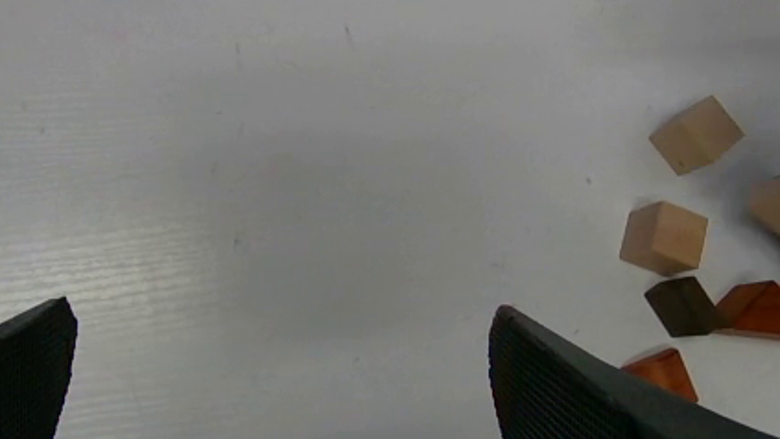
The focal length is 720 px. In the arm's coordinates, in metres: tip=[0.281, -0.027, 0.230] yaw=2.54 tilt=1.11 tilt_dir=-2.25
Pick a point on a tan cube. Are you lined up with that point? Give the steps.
Tan cube: pixel (666, 233)
Spot straight below the gripper: (229, 363)
Error right in the image ≈ 0.229 m
Error up in the image ≈ 0.070 m
Image right, in the arm's axes = (cos(yaw), sin(yaw)) = (cos(2.54), sin(2.54)) = (-0.824, 0.566)
Image up, in the arm's axes = (-sin(yaw), cos(yaw)) = (-0.566, -0.824)
Move = error right × image right + error up × image up = 0.229 × (-0.824, 0.566) + 0.070 × (-0.566, -0.824) = (-0.228, 0.072) m
Goal = tip + move = (0.281, -0.027) + (-0.228, 0.072) = (0.053, 0.045) m
Length of the move = √((-0.228)² + 0.072²) = 0.239 m
Lined up (within 0.02 m)? 0.239 ≥ 0.02, so no
